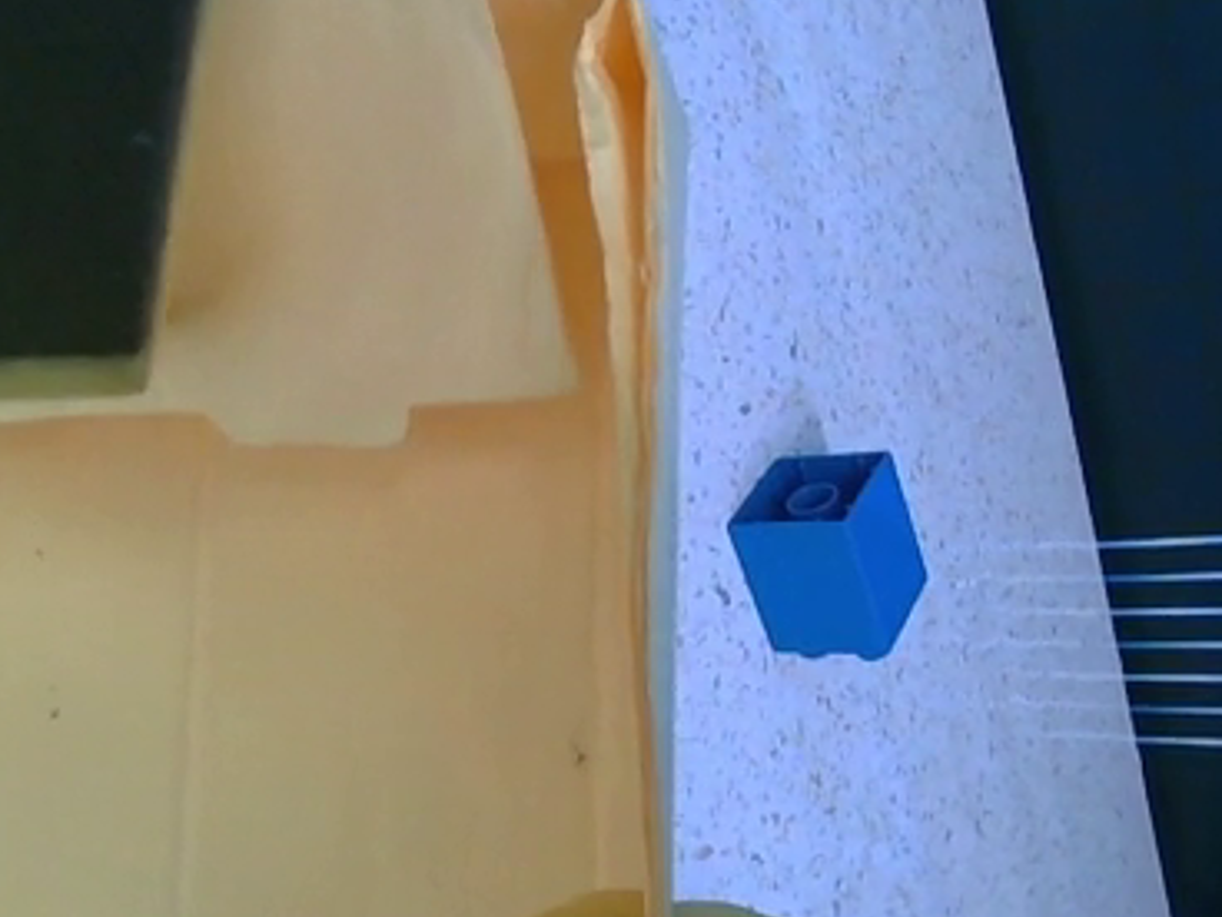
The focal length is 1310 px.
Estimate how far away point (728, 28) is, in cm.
32.6
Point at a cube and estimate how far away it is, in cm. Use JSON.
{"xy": [828, 556], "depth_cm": 30.2}
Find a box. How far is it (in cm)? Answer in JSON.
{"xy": [18, 769], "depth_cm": 14.5}
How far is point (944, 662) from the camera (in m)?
0.42
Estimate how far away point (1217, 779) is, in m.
0.63
